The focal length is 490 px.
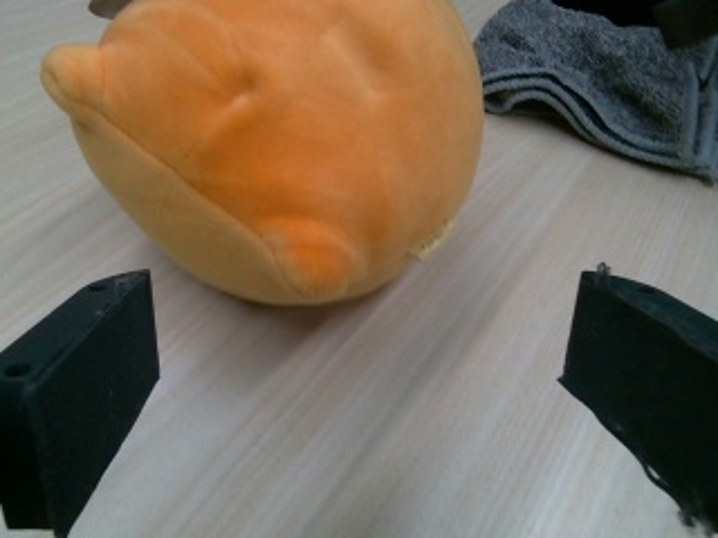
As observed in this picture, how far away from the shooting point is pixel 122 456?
0.491ft

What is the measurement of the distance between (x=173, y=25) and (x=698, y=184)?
0.280m

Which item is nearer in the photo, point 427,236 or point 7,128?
point 427,236

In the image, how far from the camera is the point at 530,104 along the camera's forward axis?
0.985 feet

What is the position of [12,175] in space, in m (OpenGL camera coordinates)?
(-0.167, 0.045, -0.220)

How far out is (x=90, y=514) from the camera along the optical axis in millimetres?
138

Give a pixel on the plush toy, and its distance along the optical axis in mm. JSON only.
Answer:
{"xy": [283, 135], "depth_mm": 125}

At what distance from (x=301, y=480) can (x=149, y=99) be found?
121 millimetres

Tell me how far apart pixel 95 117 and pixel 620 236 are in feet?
0.757

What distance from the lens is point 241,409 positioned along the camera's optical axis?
165mm

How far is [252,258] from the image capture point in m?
0.137

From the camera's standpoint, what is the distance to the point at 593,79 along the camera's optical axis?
0.990 feet

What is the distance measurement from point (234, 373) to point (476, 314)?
0.327ft

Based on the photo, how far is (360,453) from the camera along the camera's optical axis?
0.530 ft

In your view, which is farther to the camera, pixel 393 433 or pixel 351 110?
pixel 393 433

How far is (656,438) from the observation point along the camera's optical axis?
0.078m

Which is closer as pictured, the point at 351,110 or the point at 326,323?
the point at 351,110

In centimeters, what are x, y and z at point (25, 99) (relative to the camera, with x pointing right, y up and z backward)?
(-18.8, 9.5, -25.8)
